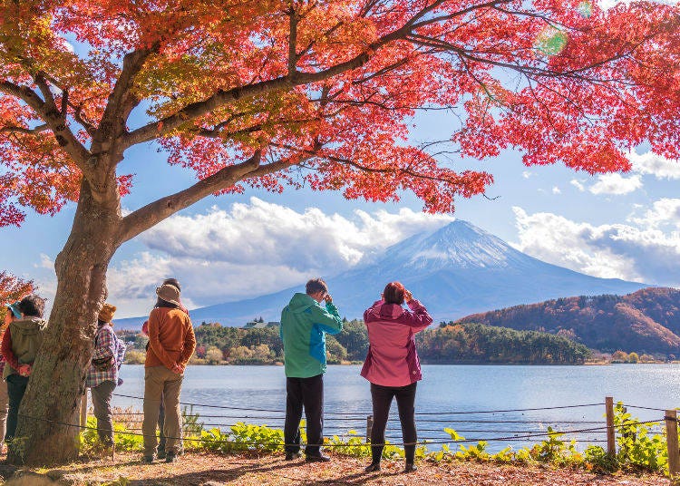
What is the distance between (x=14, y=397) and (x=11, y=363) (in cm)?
48

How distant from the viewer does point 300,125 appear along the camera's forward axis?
8375 millimetres

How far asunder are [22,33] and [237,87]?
247cm

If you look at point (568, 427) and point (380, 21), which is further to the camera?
point (568, 427)

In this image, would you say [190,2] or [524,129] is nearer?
[190,2]

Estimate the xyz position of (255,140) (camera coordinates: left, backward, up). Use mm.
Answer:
(1137, -8328, 1380)

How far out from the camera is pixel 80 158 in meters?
7.84

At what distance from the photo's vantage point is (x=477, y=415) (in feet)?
116

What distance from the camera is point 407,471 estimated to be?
265 inches

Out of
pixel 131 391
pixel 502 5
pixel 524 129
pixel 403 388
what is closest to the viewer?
pixel 403 388

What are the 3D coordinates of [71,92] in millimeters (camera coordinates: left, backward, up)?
(3892, -8992, 2172)

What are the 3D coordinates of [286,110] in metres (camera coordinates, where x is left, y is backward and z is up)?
(0.71, -8.20, 1.75)

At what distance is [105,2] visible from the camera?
22.6 ft

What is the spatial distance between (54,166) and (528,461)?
341 inches

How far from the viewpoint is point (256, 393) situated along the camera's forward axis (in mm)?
52375

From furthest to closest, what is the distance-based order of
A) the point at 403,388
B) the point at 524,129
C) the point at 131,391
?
the point at 131,391 > the point at 524,129 > the point at 403,388

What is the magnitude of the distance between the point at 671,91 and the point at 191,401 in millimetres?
38080

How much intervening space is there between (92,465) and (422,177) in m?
6.02

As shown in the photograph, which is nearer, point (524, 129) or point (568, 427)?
point (524, 129)

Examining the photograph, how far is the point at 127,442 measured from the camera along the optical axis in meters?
8.53

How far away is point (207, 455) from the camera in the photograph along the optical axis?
7852 mm

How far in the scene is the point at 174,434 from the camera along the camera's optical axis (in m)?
7.04

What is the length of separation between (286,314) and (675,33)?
5364mm
